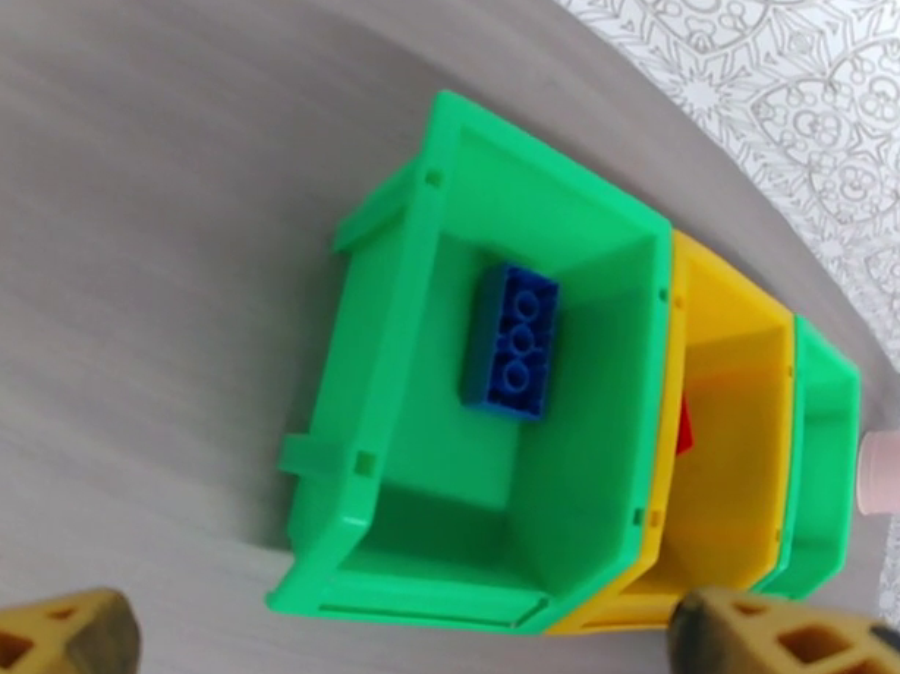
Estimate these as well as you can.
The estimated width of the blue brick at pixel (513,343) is 4 centimetres.
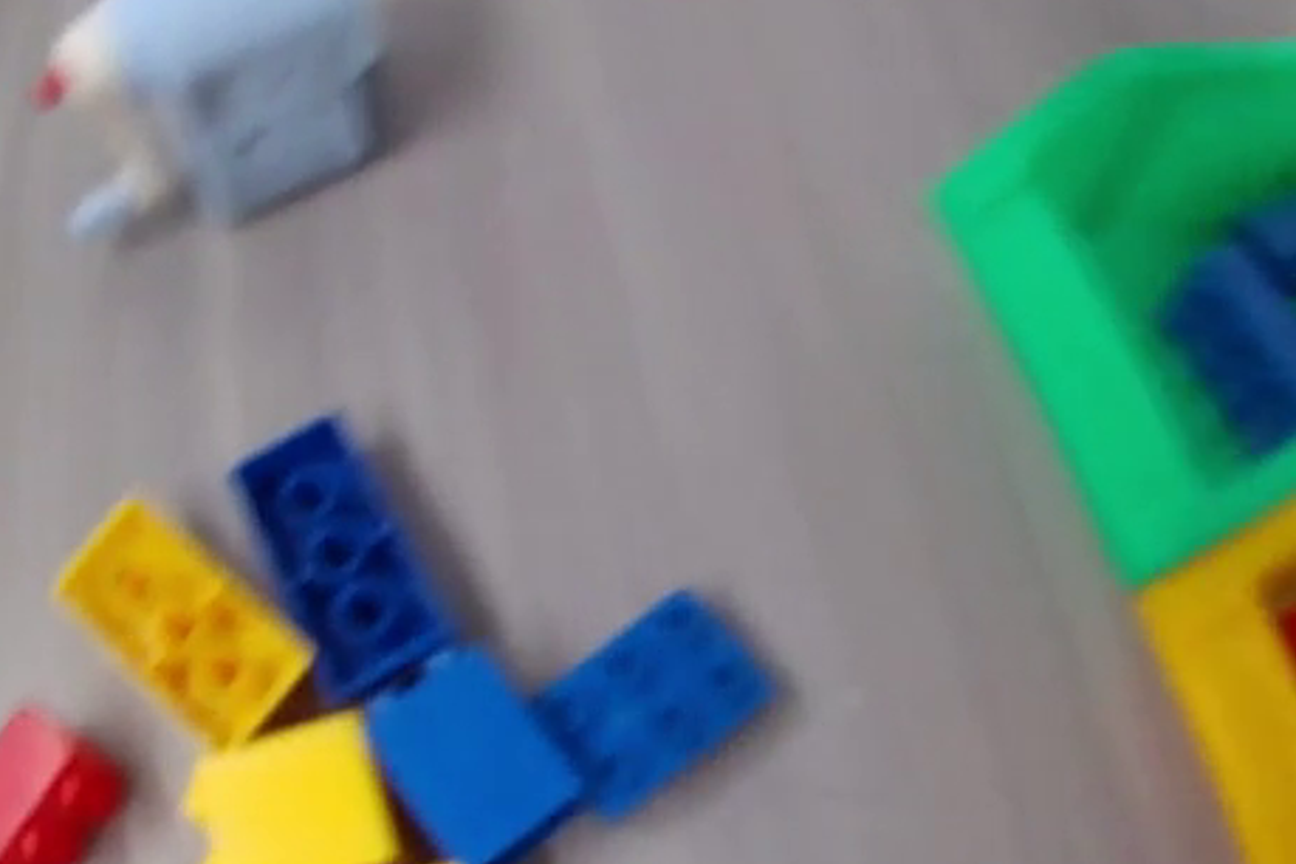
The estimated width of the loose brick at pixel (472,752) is 3 centimetres.
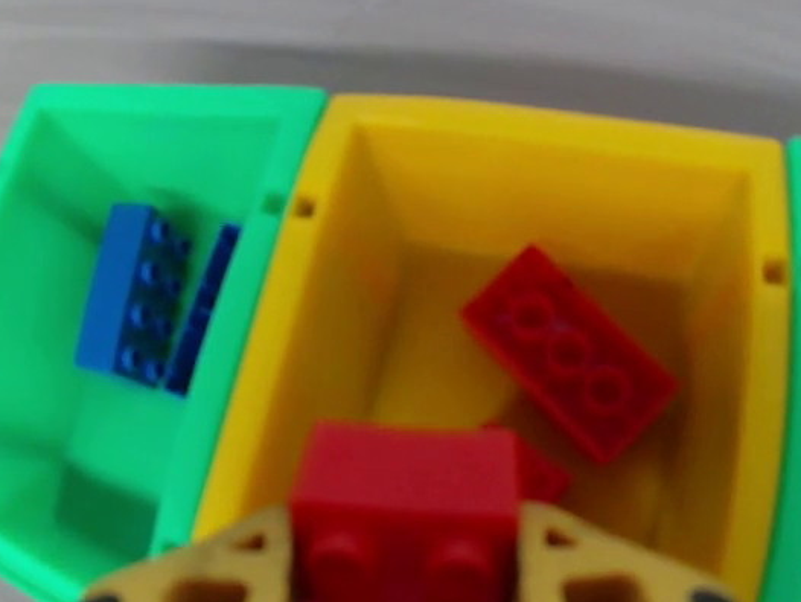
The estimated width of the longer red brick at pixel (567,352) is 3 centimetres.
